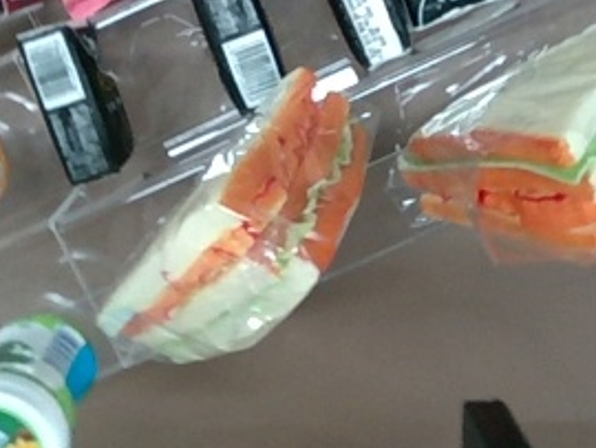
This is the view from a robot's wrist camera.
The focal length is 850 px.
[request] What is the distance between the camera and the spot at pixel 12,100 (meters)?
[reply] Around 0.508 meters.
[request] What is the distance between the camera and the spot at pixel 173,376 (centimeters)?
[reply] Around 58.2 centimeters.
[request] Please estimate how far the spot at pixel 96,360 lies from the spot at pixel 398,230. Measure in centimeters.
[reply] Around 22.6 centimeters.
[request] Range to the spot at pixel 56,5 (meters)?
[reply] Around 0.489 meters.
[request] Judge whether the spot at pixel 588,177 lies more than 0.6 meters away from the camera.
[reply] No.
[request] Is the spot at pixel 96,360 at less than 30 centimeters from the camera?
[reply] No.
